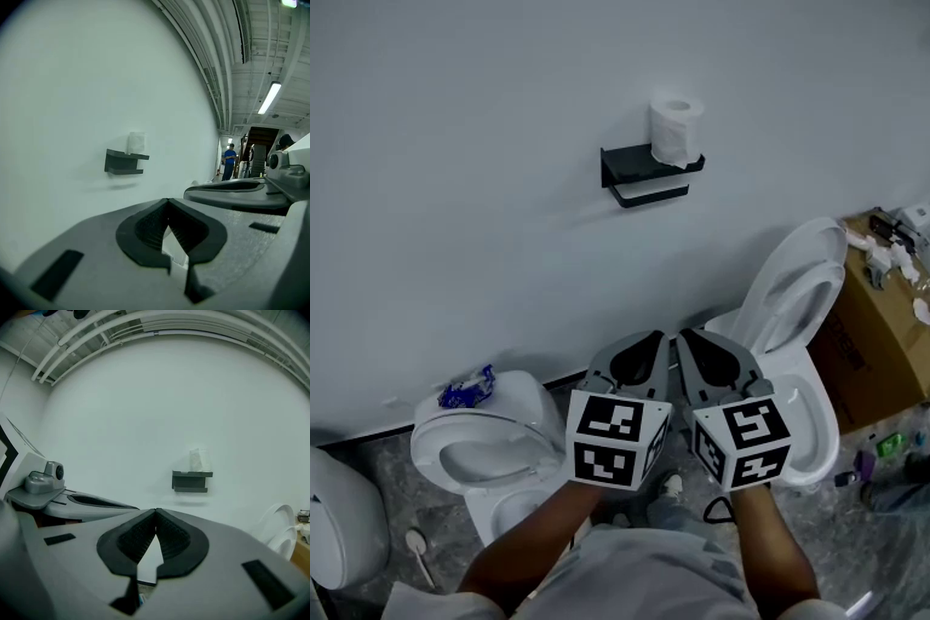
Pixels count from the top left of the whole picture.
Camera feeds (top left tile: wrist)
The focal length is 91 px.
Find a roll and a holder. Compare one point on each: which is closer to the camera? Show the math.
Roll: pixel (135, 143), depth ≈ 38.3 cm
Holder: pixel (124, 162), depth ≈ 42.8 cm
Compare the depths: 38.3 < 42.8
Closer to the camera: roll
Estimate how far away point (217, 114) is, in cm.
257.8
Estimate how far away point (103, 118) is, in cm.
32.2
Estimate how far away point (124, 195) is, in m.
0.444
